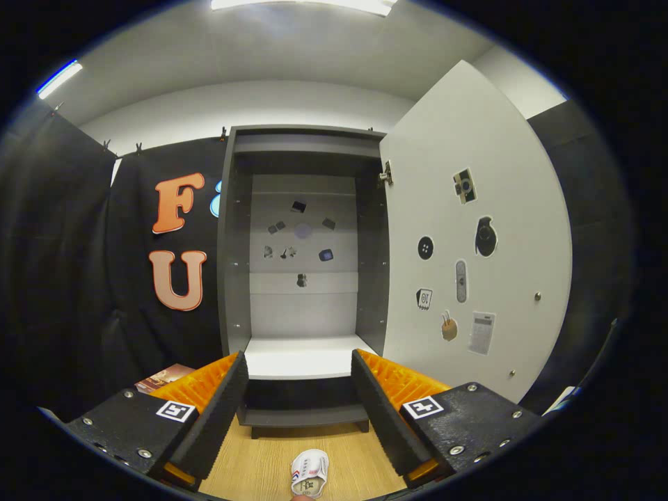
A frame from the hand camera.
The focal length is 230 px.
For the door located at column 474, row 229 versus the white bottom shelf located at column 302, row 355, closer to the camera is the door.
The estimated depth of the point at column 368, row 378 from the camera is 10.6 centimetres.
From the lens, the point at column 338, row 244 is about 74.1 centimetres away.
